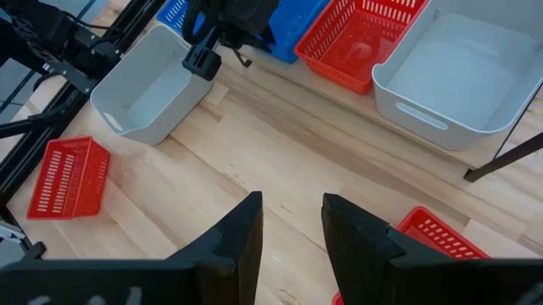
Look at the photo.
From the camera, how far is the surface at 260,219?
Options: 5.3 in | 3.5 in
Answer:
3.5 in
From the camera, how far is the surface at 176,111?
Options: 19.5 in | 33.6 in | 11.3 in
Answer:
19.5 in
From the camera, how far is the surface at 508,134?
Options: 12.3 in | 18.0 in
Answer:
12.3 in
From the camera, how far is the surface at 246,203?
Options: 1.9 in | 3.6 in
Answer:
3.6 in
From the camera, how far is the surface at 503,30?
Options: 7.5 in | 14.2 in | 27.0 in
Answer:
14.2 in
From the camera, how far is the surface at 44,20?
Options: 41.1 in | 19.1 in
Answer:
19.1 in
